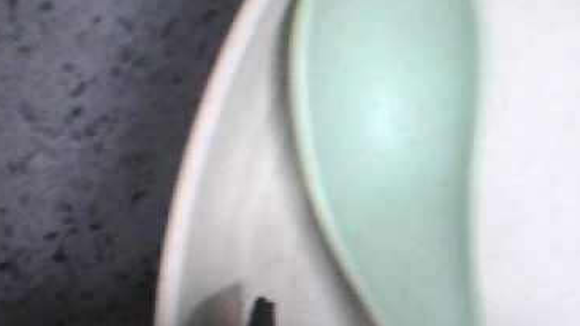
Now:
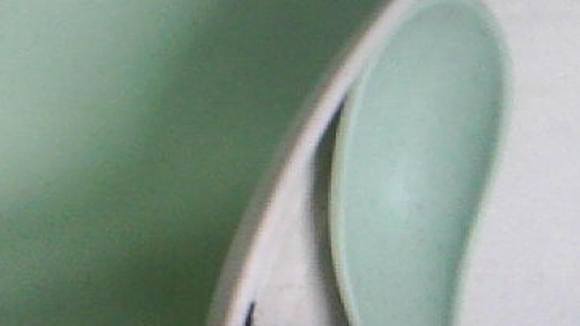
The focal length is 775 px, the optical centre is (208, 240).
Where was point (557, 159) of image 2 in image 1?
out of view
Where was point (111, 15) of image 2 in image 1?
out of view
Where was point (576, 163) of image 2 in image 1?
out of view
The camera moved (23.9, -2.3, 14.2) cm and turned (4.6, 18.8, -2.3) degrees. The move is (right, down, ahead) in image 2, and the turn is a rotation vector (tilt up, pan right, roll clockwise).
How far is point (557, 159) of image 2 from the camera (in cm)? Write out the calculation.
Same point in image 1: out of view, so can't triangulate
Depth by eye: about 19.1 cm
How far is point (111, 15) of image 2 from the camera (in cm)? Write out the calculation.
Same point in image 1: out of view, so can't triangulate
Depth by eye: about 18.8 cm
